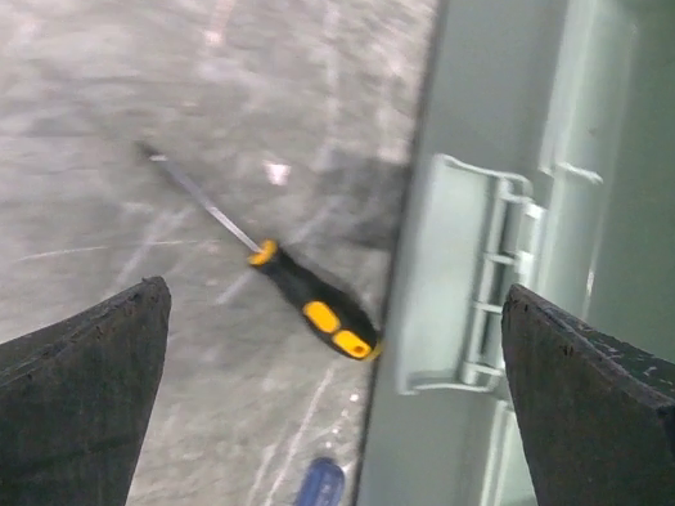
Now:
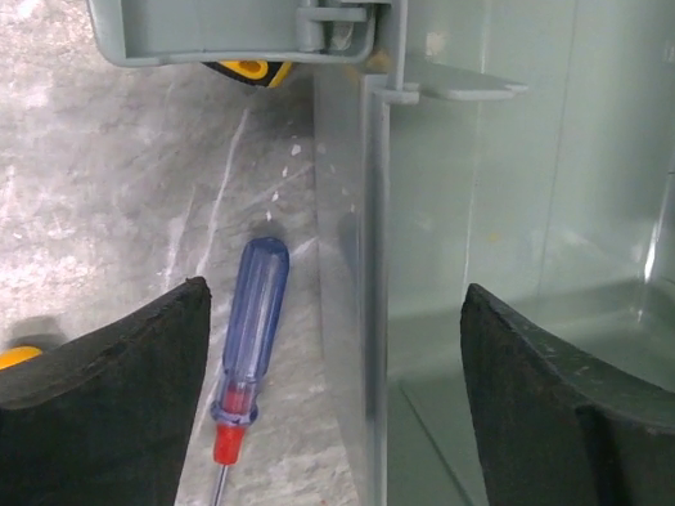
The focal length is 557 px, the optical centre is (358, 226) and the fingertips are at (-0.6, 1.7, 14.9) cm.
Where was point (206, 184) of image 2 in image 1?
[295, 421]
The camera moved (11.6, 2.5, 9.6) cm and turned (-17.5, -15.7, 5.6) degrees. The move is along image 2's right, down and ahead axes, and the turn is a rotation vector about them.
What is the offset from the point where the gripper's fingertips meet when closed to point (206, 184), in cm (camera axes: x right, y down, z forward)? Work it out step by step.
In image 1: (295, 421)
Lens distortion: small
With the camera's turn undone = (295, 421) rotated by (17.5, 15.7, -5.6) degrees = (459, 241)
Parallax in x = 459 - 206 = 253 px
Pixels from centre = 459 - 358 = 101 px
Depth = (focal length * move right - pixels from centre * move ahead) / parallax = (557 * 11.6 - 101 * 9.6) / 253 = (6461.2 - 969.6) / 253 = 5491.6 / 253 = 21.7 cm
Right of the camera = (x - centre x) * depth / focal length = (206 - 358) * 21.7 / 557 = -5.9 cm
Down from the camera = (y - centre y) * depth / focal length = (184 - 226) * 21.7 / 557 = -1.6 cm
From the fingertips = (right, down, depth) - fingertips = (-5.9, -1.6, 21.7) - (-0.6, 1.7, 14.9) = (-5.3, -3.3, 6.8) cm
Between the fingers? no
